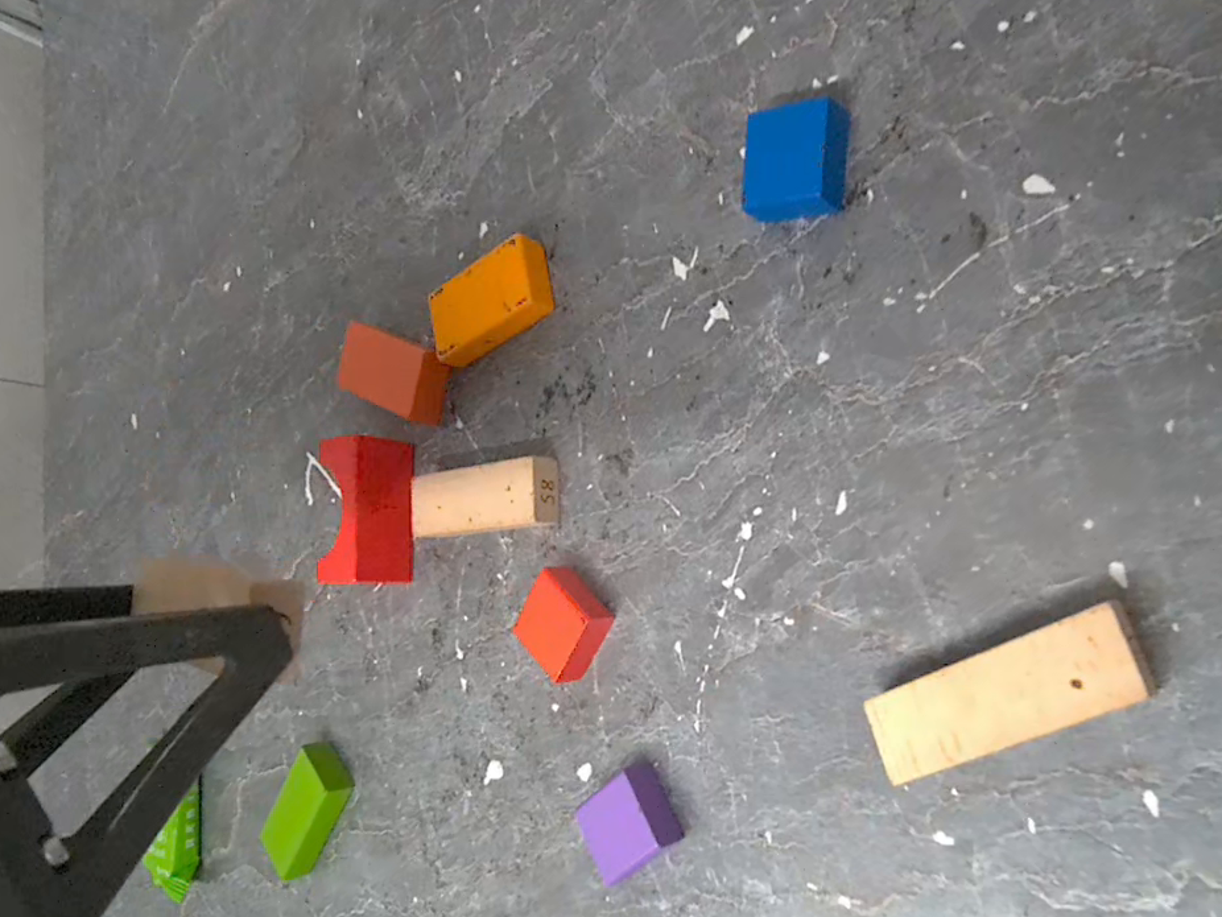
What's the blue cube located at x=793, y=136's width?
A: 2.4 inches B: 1.3 inches
B: 1.3 inches
how far the blue cube located at x=793, y=136 from the purple cube located at x=626, y=823
A: 6.2 inches B: 17.3 inches C: 8.7 inches D: 12.3 inches
C: 8.7 inches
